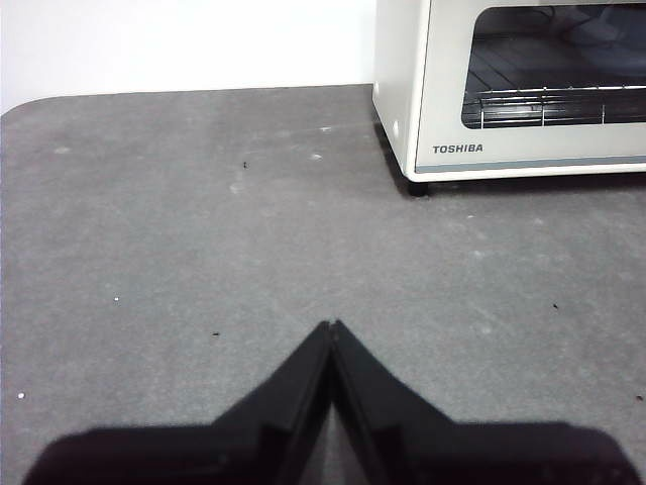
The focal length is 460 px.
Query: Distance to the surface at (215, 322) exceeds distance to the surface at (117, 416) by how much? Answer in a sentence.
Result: The camera's distance to the surface at (215, 322) is greater than its distance to the surface at (117, 416) by 5.4cm.
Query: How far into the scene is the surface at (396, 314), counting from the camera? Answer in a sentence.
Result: From the viewpoint of this photo, the surface at (396, 314) is 29.4cm away.
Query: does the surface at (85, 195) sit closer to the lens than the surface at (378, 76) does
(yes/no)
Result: yes
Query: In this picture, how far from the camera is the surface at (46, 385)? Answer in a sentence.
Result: From the viewpoint of this photo, the surface at (46, 385) is 25.3cm away.
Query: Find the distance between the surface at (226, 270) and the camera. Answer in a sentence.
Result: The surface at (226, 270) has a depth from the camera of 33.4cm.
